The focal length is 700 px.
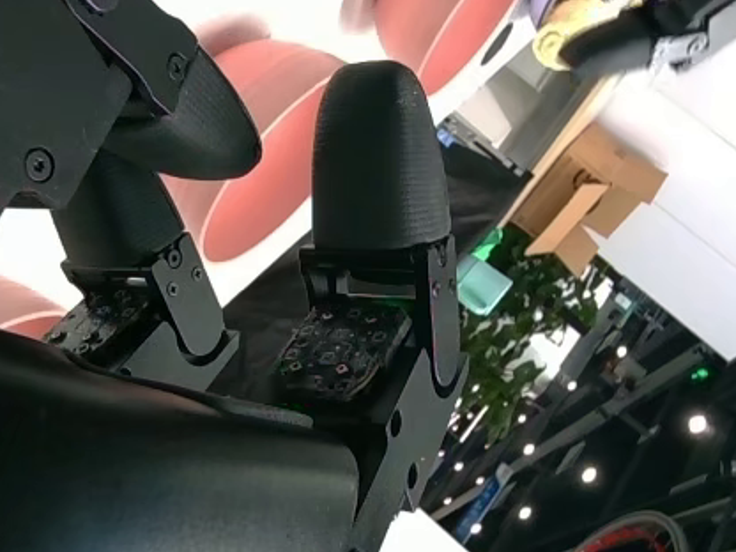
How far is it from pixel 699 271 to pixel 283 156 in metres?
2.557

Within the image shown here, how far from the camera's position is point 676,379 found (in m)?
4.750

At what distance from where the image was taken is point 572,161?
8.038 ft

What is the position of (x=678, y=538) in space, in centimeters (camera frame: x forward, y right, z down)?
(382.1, 171.4, 145.1)

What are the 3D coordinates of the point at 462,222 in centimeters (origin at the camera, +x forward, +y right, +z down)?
(125.0, 16.9, -9.7)

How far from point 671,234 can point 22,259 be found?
102.88 inches

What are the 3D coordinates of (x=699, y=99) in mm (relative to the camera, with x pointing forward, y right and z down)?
(2223, 1072, -569)

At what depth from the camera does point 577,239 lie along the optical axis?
2.682 m

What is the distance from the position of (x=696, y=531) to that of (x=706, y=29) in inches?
170.78

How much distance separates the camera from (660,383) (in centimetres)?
480.2

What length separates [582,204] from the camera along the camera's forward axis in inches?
96.79

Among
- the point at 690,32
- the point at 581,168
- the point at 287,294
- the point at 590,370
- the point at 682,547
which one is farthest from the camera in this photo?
the point at 590,370

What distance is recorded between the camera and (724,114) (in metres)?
2.204

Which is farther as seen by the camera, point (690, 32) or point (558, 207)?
point (558, 207)

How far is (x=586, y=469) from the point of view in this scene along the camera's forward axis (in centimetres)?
512.3

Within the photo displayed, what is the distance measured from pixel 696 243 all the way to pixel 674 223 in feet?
0.345

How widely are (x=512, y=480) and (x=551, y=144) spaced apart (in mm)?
3686

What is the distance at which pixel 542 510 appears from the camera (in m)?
5.193

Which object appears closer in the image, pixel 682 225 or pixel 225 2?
pixel 225 2

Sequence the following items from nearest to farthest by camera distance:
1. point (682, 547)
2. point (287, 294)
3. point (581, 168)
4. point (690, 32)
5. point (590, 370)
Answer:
point (690, 32)
point (287, 294)
point (581, 168)
point (682, 547)
point (590, 370)

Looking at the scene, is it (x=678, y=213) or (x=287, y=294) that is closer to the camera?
(x=287, y=294)

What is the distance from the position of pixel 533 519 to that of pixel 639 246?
315.9 centimetres

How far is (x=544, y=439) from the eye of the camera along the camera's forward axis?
5.229 m
